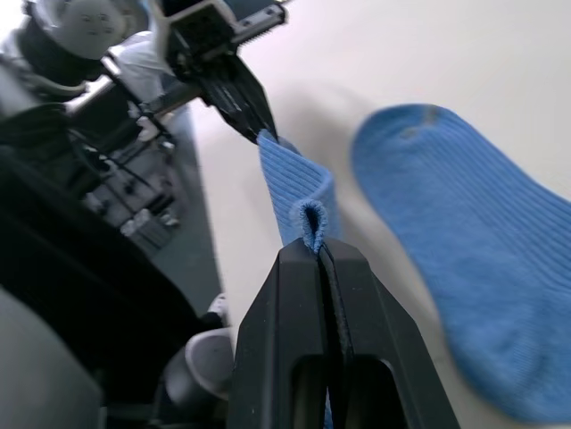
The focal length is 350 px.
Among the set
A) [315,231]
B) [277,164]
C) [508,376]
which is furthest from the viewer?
[277,164]

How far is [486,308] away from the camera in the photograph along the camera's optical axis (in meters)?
0.15

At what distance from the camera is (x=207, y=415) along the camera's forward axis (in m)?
0.34

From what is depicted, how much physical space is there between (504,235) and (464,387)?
74 millimetres

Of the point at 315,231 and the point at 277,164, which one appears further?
the point at 277,164

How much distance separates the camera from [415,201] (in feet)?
0.68

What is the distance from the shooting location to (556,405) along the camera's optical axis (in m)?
0.12

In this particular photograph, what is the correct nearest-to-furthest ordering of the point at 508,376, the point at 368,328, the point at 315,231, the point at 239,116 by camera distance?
the point at 368,328, the point at 315,231, the point at 508,376, the point at 239,116

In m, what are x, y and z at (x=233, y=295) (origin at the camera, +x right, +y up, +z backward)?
(-0.036, -0.057, -0.243)

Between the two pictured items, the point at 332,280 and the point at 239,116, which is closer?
the point at 332,280

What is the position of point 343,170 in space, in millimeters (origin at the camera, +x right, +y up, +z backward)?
(44, 32, -264)

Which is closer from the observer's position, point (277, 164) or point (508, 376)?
point (508, 376)

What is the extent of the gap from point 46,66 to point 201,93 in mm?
145

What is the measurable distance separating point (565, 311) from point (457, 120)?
0.14 metres

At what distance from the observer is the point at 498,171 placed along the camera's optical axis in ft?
0.63

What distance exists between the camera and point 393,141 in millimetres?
248

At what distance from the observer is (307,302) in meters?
0.07

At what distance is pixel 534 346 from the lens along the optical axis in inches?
5.29

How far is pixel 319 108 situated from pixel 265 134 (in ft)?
0.50

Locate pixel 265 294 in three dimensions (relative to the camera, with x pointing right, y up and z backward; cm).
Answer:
(-0.4, -1.6, -6.9)

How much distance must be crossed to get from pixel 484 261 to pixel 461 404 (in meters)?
0.07

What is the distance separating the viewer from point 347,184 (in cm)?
25.2

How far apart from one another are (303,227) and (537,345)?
11.3 cm
